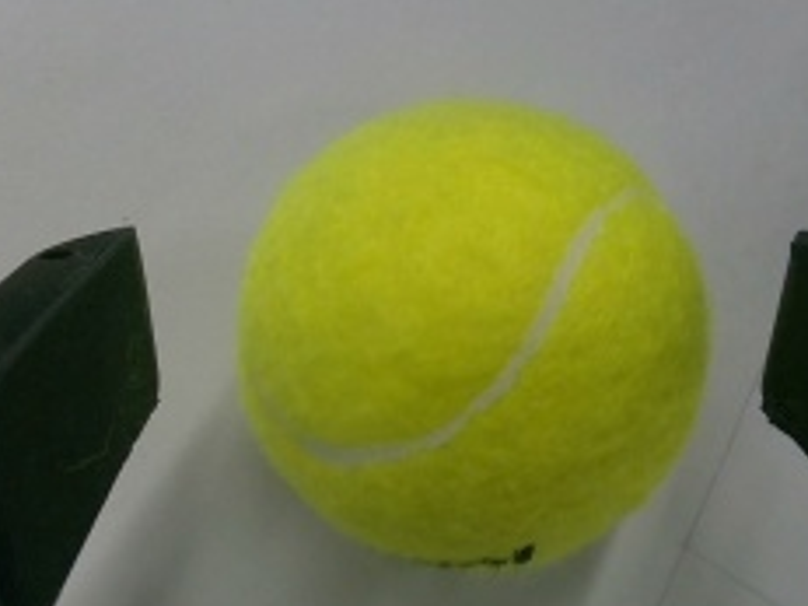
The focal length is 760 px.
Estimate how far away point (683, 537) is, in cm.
14.2
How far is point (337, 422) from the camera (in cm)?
8.7
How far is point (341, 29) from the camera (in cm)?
17.3
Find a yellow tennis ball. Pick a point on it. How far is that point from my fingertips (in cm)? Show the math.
Where the fingertips would meet: at (445, 303), depth ~ 10.8 cm
Yellow tennis ball: at (470, 338), depth ~ 8.0 cm
Ahead = object depth - fingertip depth = 8.0 - 10.8 = -2.8 cm
Right of the fingertips ~ 0.1 cm
Down from the fingertips ~ 0.5 cm
Total distance = sqrt(ahead**2 + right**2 + down**2) = sqrt((-2.8)**2 + 0.1**2 + 0.5**2) = 2.8 cm
